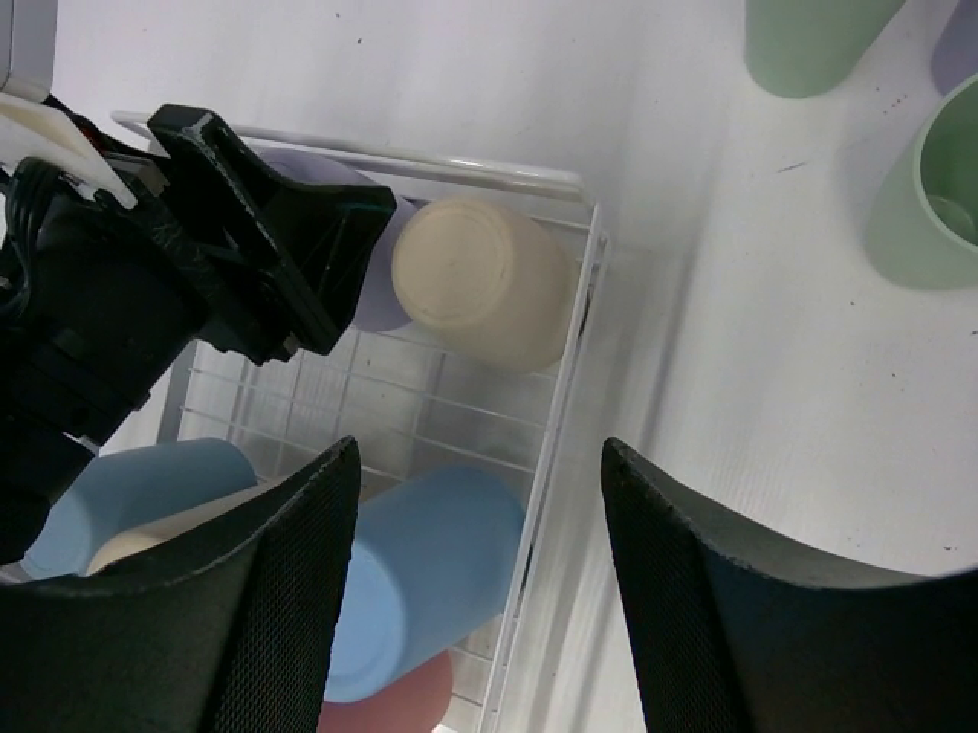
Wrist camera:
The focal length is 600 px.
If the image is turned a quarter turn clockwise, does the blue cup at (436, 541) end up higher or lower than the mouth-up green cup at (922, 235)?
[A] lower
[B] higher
B

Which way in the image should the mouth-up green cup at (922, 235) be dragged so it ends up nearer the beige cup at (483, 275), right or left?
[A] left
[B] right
A

